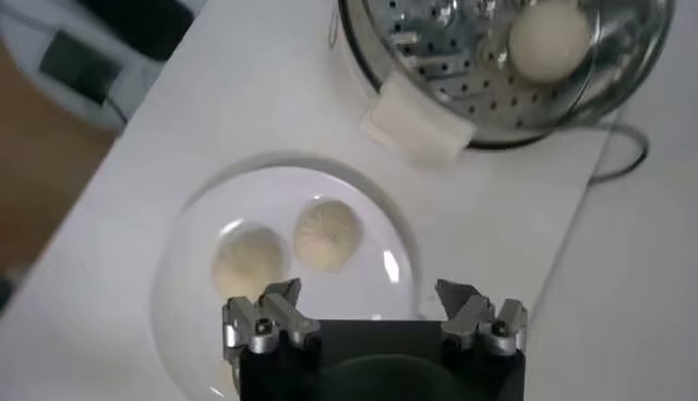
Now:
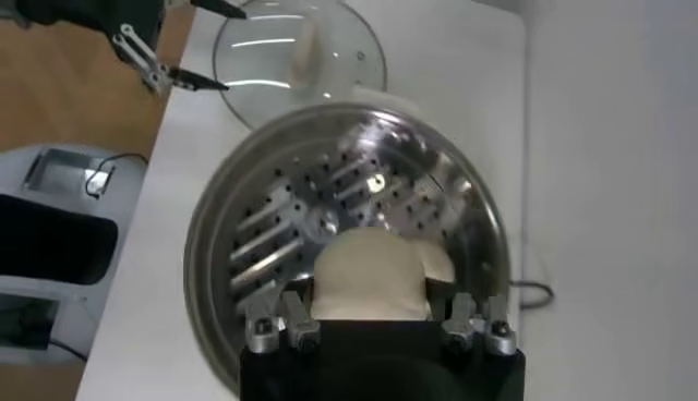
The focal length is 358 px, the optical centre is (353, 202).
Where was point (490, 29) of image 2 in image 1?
out of view
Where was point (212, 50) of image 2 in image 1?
out of view
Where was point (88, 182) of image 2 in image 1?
out of view
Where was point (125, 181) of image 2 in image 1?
out of view
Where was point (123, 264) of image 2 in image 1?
out of view
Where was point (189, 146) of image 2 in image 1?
out of view
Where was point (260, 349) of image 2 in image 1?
on the gripper
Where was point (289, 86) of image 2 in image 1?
out of view
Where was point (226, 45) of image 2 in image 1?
out of view
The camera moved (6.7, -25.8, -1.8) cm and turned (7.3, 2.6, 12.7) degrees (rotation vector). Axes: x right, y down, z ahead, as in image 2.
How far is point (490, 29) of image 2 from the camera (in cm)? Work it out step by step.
In image 1: out of view, so can't triangulate
Depth ≈ 67.9 cm
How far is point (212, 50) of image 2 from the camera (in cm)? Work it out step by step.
In image 1: out of view, so can't triangulate
Depth ≈ 56.9 cm
